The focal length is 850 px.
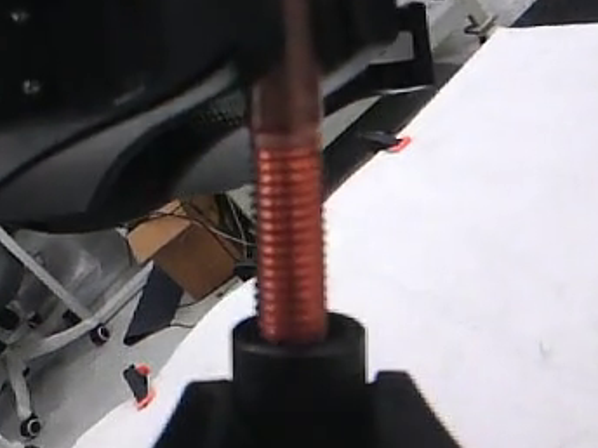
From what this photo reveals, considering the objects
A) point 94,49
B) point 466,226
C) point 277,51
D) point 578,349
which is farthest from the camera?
point 466,226

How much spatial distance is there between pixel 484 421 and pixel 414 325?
4.32 inches

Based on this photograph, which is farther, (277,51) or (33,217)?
(33,217)

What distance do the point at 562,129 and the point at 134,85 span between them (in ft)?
1.821

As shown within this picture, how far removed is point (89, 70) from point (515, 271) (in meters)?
0.436

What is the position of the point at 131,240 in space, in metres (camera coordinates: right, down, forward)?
(-0.570, 0.055, 2.900)

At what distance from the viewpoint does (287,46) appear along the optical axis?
3.83 inches

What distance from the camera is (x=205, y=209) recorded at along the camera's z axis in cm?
283.8

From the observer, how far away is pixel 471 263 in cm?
56.4

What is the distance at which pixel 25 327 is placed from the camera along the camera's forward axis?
3.332 m

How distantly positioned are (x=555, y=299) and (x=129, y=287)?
2.834 m

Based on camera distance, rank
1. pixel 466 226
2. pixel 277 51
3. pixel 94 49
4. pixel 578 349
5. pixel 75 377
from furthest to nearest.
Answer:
pixel 75 377, pixel 466 226, pixel 578 349, pixel 94 49, pixel 277 51

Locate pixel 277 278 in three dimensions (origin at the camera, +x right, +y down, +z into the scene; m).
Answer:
(-0.003, 0.007, 0.104)

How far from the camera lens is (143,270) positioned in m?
3.286

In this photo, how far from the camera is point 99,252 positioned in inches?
135.81

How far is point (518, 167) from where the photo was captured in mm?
626

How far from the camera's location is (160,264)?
283.0 cm

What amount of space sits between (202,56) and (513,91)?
651mm

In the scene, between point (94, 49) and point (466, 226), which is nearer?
point (94, 49)

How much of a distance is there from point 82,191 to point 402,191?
1.893 ft

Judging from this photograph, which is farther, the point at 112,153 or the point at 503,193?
the point at 503,193

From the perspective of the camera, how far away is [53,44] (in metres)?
0.130

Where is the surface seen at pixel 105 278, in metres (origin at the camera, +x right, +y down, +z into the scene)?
(-0.764, 0.215, 3.375)
